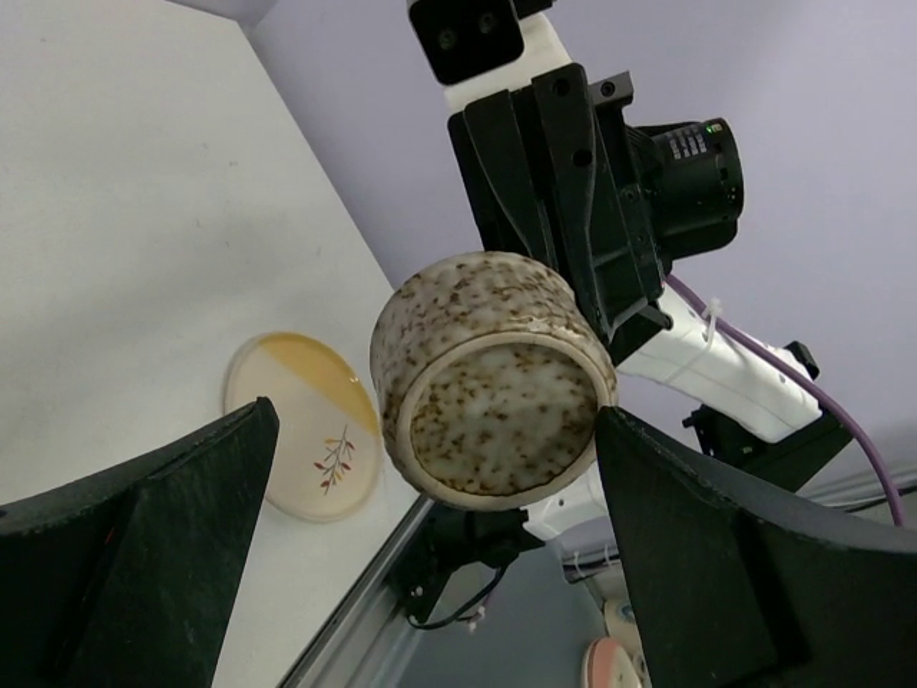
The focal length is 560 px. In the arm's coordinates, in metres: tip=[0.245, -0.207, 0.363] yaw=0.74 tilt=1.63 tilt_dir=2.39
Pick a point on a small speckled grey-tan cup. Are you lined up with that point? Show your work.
Small speckled grey-tan cup: at (492, 371)
Spot straight below the gripper: (434, 414)
Error right in the picture ≈ -0.001 m
Error up in the picture ≈ 0.003 m
Picture right, in the arm's axes = (cos(yaw), sin(yaw)) = (cos(0.74), sin(0.74)) = (0.738, 0.674)
Picture up, in the arm's axes = (-sin(yaw), cos(yaw)) = (-0.674, 0.738)
Move = error right * picture right + error up * picture up = -0.001 * (0.738, 0.674) + 0.003 * (-0.674, 0.738) = (-0.003, 0.002) m
New position = tip + move = (0.245, -0.207) + (-0.003, 0.002) = (0.242, -0.205) m
Length of the move = sqrt((-0.003)^2 + 0.002^2) = 0.004 m
Lined up (within 0.02 m)? 0.004 < 0.02, so yes
